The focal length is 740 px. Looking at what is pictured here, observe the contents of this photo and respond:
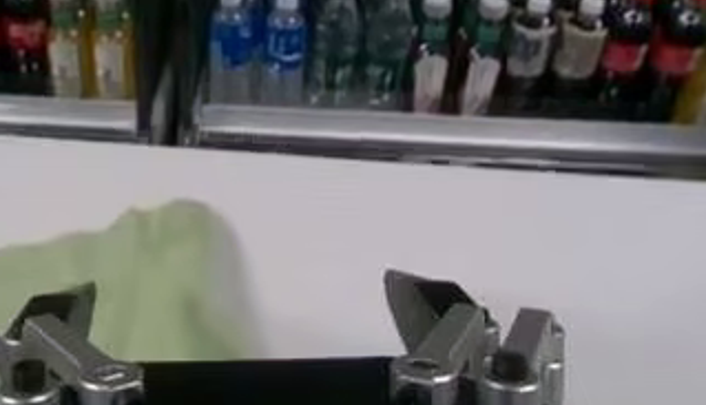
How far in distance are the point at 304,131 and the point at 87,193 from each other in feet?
2.588

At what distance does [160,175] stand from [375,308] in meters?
0.116

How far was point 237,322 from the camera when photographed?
10.56 inches

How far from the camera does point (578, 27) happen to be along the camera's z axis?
1105 mm

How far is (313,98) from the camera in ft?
3.725

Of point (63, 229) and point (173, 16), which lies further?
point (173, 16)

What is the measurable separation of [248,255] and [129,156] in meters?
0.086

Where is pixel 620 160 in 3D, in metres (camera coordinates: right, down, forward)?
(0.391, -0.066, 1.173)

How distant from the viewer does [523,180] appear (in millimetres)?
359

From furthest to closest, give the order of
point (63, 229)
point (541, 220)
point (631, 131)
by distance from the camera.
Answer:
point (631, 131) → point (541, 220) → point (63, 229)

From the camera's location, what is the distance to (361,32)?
43.12 inches

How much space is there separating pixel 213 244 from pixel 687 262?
0.633 feet

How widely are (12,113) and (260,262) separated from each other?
903 mm

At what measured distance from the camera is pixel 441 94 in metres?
1.169

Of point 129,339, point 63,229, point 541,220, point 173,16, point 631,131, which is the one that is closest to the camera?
point 129,339

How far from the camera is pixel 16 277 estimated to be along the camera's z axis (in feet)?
0.878

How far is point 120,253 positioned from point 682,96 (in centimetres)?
108.7

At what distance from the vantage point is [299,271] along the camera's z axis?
29.3 centimetres

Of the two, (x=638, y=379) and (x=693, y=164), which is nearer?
(x=638, y=379)

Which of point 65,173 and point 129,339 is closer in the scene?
point 129,339

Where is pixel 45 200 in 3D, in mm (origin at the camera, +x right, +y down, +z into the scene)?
(-134, 0, 304)

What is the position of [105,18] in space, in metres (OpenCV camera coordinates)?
(-0.372, -0.275, 1.042)

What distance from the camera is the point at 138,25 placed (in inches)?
37.43
